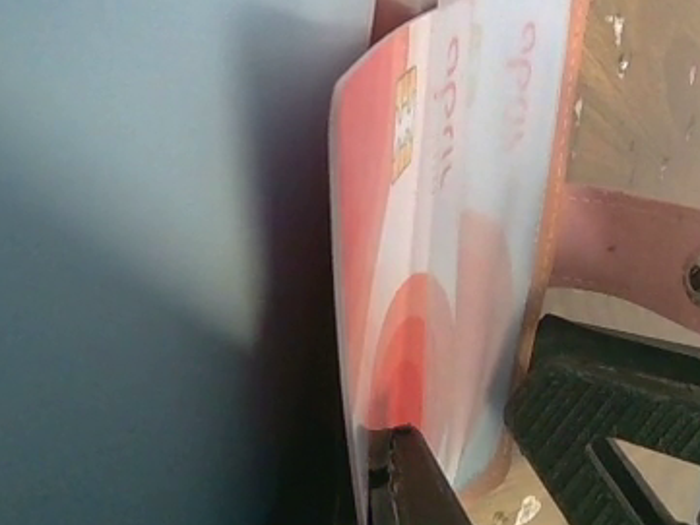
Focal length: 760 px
**Distance of point (264, 185) from the lens, in centimeters?**
Roughly 8.0 cm.

**Of point (485, 394) and point (336, 202), is the latter farther from the camera? Reply YES or NO.**
NO

**For point (474, 66) and point (130, 169), whose distance to the camera is larger?**
The farther one is point (474, 66).

**Checking: how far is point (390, 310) from my camera right now, in centimeters?**
Around 9.4 cm.

**What's the depth of point (254, 161) in this frame, in centimeters?**
7.8 cm from the camera.

**distance point (254, 161) and point (485, 394)
Report lengths in centimeters.**
I get 7.6 cm.

